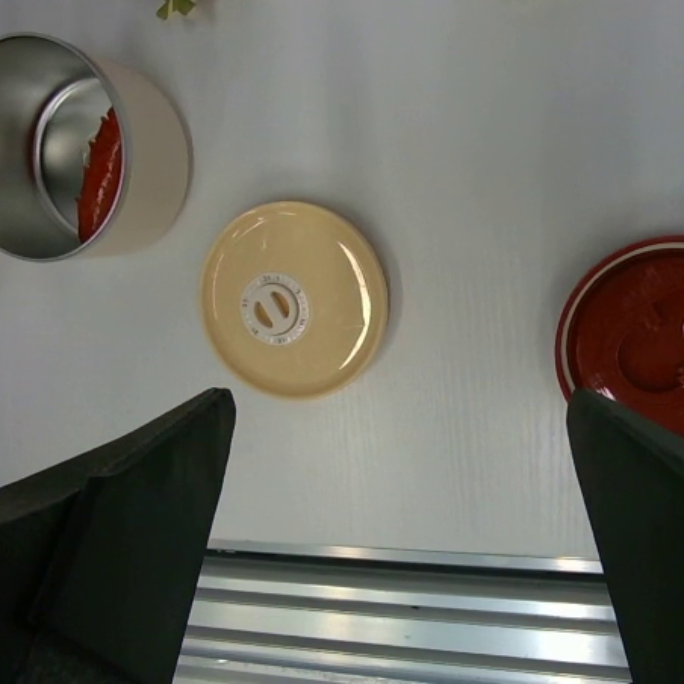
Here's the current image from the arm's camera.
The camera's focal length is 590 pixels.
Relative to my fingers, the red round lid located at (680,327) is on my right.
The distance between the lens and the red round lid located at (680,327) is 30.2 centimeters.
